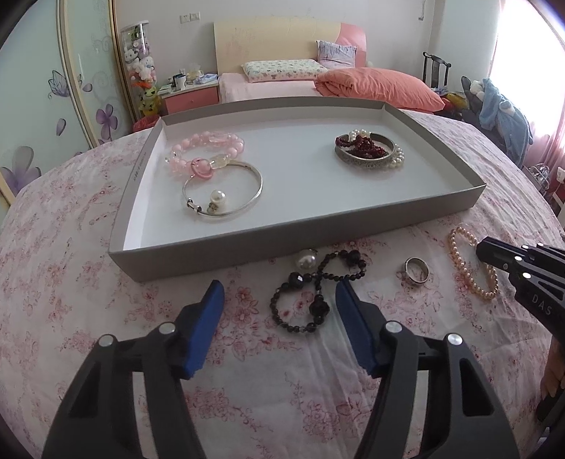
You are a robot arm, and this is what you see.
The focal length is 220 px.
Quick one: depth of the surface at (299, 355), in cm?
10.3cm
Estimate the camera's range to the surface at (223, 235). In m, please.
0.109m
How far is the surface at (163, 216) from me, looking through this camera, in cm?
16.0cm
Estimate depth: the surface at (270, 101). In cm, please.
25.1cm
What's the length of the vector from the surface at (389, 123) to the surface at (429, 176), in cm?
12.2cm
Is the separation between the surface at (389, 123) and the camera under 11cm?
No
